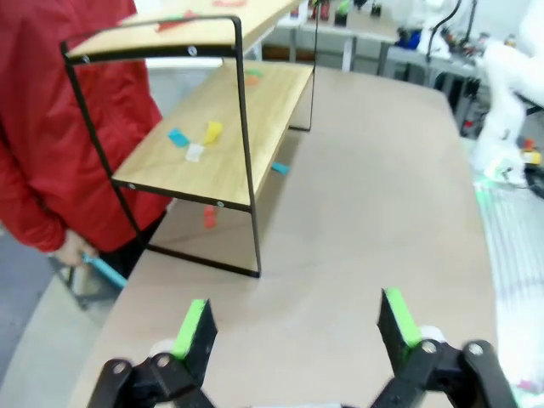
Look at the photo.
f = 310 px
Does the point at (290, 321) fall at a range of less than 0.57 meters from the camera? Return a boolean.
True
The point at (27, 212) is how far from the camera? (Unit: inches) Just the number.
17.8
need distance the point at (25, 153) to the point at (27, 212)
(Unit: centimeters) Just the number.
11.6
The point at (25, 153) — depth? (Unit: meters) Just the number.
0.411
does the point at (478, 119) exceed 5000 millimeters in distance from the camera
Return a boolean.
False
